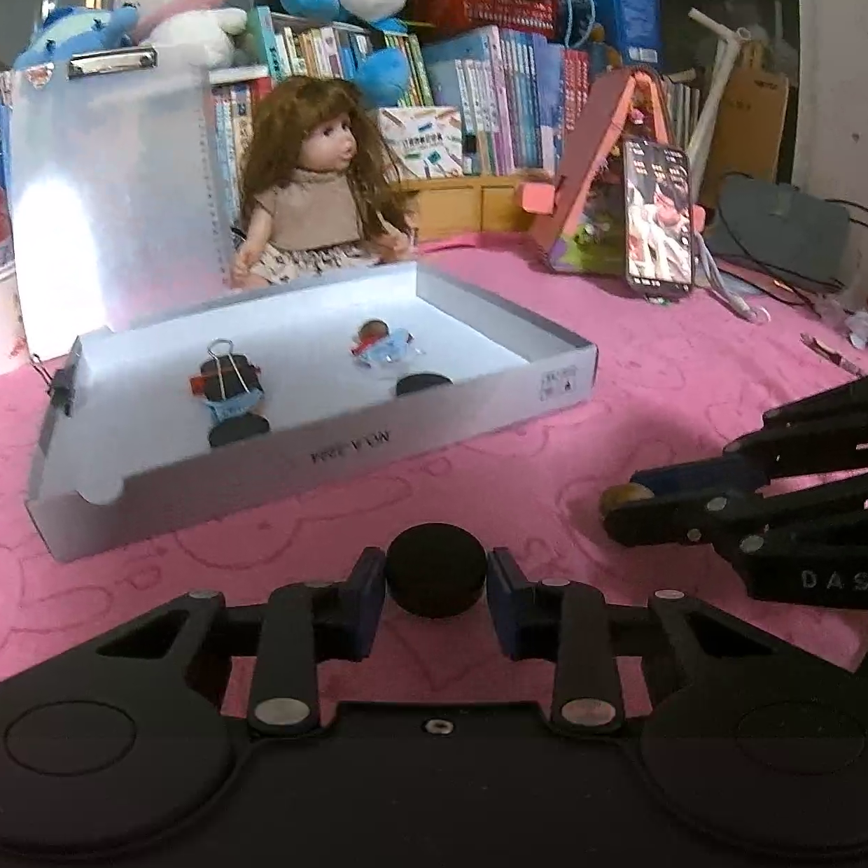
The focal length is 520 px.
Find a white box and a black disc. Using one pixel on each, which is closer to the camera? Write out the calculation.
White box: at (309, 449), depth ≈ 22.0 cm
Black disc: at (437, 568), depth ≈ 15.9 cm
Depths: 15.9 < 22.0
Closer: black disc
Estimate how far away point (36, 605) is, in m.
0.161
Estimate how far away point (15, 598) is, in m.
0.161
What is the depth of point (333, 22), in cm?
49.8
